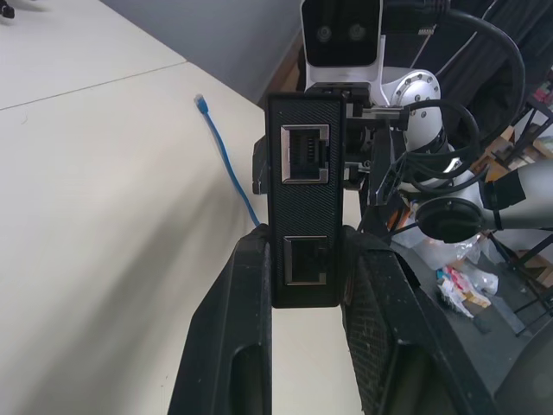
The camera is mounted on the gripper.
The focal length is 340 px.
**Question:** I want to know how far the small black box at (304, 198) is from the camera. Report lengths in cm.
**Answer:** 9.3 cm

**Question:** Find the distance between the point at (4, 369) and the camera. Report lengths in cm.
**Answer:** 15.8 cm

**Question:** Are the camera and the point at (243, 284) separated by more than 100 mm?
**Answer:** No

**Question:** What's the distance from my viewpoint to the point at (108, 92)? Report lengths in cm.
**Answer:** 39.8 cm

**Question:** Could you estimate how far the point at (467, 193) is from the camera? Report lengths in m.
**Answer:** 0.346 m

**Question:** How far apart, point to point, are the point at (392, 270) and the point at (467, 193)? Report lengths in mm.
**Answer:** 323 mm

